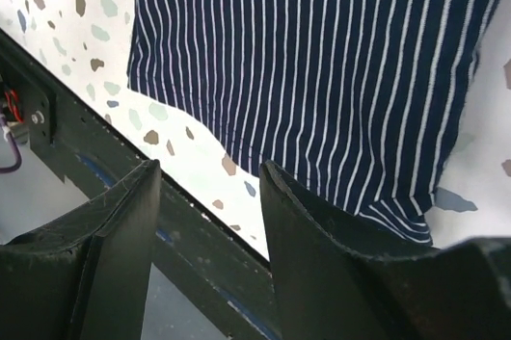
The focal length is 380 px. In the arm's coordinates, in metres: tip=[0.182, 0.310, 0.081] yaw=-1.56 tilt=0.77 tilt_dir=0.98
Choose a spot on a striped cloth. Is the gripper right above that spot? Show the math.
Striped cloth: pixel (312, 16)
Going straight down, the gripper lands at: (289, 110)
Error right in the picture ~ 0.007 m
Error up in the picture ~ 0.049 m
Picture right, in the arm's axes = (cos(yaw), sin(yaw)) = (cos(-1.56), sin(-1.56)) = (0.011, -1.000)
Picture up, in the arm's axes = (-sin(yaw), cos(yaw)) = (1.000, 0.011)
Move = error right * picture right + error up * picture up = 0.007 * (0.011, -1.000) + 0.049 * (1.000, 0.011) = (0.049, -0.006) m
Target = tip + move = (0.182, 0.310) + (0.049, -0.006) = (0.231, 0.304) m
Length of the move = sqrt(0.049**2 + (-0.006)**2) = 0.049 m
Lined up (within 0.02 m)? 0.049 >= 0.02, so no
